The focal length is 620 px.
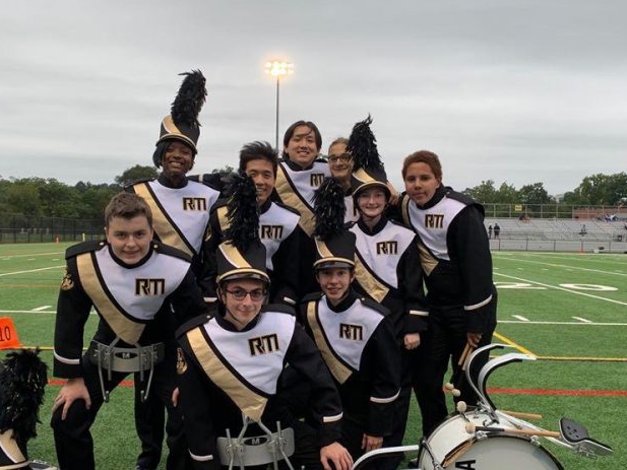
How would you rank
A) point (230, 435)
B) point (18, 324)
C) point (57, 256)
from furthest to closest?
point (57, 256) → point (18, 324) → point (230, 435)

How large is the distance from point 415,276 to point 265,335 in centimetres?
130

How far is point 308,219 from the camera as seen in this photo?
464 centimetres

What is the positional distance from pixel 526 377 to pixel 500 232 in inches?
2012

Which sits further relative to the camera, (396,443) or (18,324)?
(18,324)

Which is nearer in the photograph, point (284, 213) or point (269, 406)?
point (269, 406)

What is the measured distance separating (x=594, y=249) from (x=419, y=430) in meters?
49.7

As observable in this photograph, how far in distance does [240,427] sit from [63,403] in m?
1.05

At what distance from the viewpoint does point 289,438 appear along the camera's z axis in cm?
342

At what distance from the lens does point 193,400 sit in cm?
330

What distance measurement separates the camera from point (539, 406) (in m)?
5.84

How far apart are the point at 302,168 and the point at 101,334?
1965 mm

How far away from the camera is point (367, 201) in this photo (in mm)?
4176

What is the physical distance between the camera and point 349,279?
150 inches

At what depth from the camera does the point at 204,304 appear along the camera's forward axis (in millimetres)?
3933

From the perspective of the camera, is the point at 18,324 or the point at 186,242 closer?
the point at 186,242

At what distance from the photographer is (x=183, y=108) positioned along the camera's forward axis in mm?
4510

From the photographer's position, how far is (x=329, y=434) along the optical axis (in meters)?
3.33

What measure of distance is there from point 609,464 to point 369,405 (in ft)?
6.26

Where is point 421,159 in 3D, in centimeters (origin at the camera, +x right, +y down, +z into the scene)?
(73, -51, 425)

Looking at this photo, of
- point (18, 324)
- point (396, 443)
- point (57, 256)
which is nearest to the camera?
point (396, 443)

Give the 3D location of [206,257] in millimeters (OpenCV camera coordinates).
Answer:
(-740, 157, 4319)

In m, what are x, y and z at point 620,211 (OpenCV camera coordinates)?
(36.76, -2.77, 74.16)
